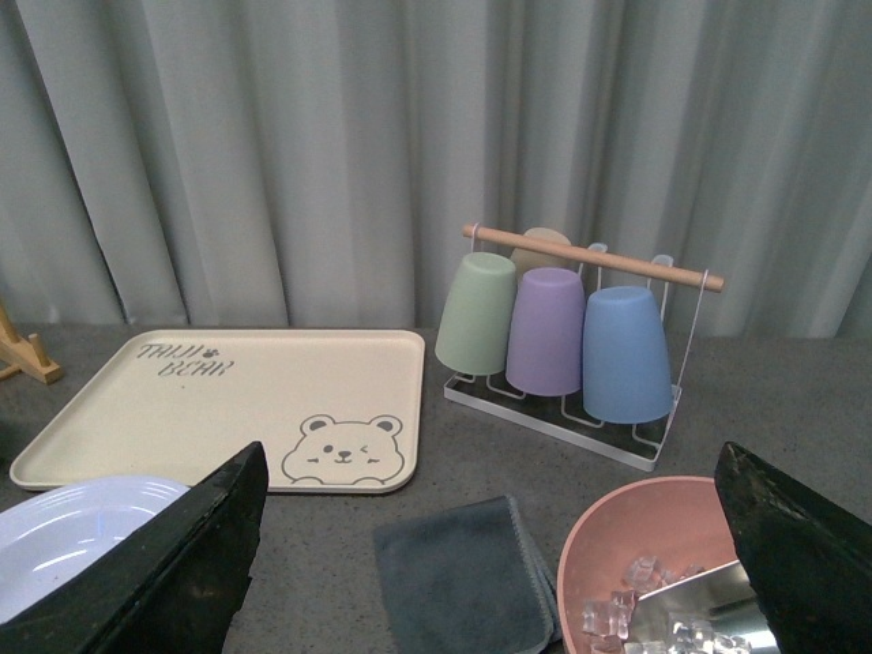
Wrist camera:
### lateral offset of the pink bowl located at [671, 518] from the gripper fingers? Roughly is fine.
15cm right

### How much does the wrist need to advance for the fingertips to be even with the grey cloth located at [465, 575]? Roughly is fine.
18cm

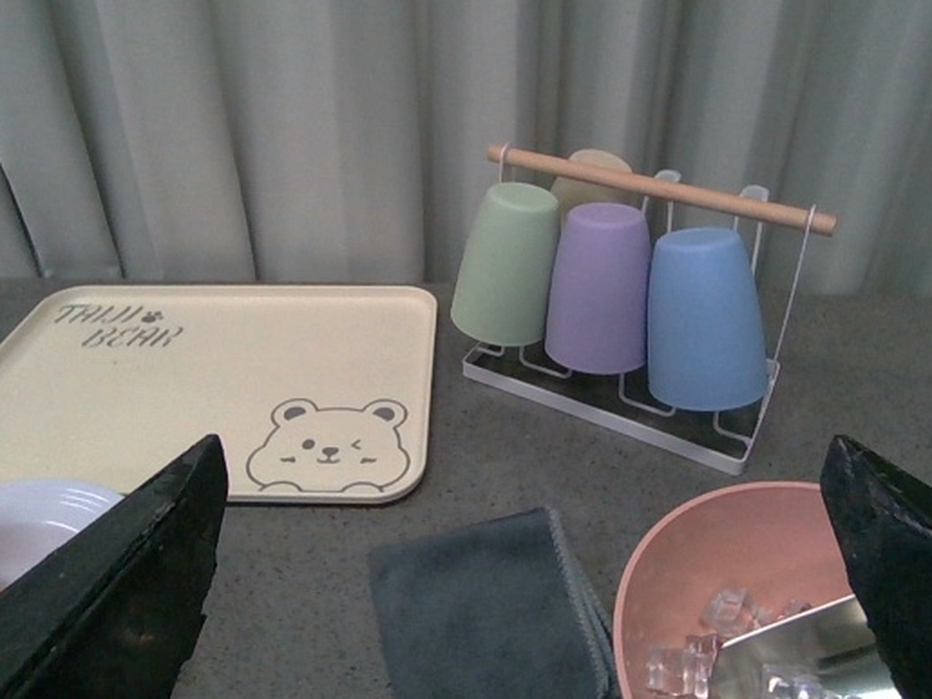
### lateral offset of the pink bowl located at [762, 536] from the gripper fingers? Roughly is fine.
15cm right

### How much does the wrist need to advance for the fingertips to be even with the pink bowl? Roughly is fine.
18cm

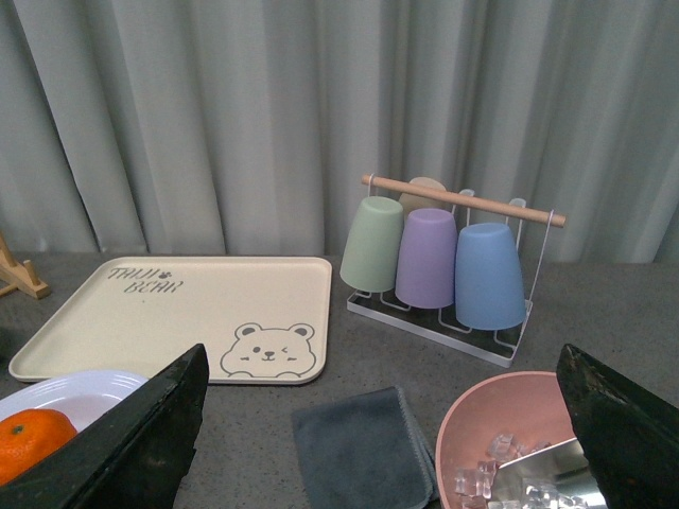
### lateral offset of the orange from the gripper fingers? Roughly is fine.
26cm left

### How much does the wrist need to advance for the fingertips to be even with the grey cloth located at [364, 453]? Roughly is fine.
18cm

